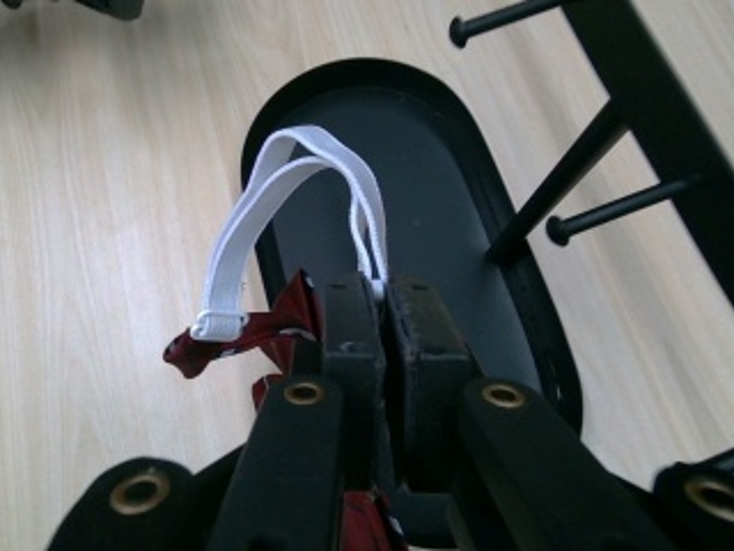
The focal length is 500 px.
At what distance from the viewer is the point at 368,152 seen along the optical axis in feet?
1.13

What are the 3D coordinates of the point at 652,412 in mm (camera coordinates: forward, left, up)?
(308, -168, -81)

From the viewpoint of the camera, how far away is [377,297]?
0.350ft

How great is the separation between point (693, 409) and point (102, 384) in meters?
0.36

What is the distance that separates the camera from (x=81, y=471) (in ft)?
0.92

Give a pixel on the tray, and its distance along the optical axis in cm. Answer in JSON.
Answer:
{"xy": [269, 118], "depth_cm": 33.6}

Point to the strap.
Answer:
(292,173)

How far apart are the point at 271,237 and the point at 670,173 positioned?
0.23 m

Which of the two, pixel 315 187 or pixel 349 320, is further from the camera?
pixel 315 187

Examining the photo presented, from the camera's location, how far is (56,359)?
29.6cm

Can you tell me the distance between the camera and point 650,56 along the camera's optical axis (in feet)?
0.46

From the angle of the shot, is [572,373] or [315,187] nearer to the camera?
[572,373]

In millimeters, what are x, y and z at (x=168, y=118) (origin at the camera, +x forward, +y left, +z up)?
(348, 144, 114)

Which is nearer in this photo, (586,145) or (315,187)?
(586,145)

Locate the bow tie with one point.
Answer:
(232, 338)

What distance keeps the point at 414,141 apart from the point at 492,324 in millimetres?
134

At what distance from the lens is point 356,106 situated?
35.2 cm

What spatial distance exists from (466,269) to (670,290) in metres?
0.13

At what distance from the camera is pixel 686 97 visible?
0.440 feet

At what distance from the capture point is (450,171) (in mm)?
341
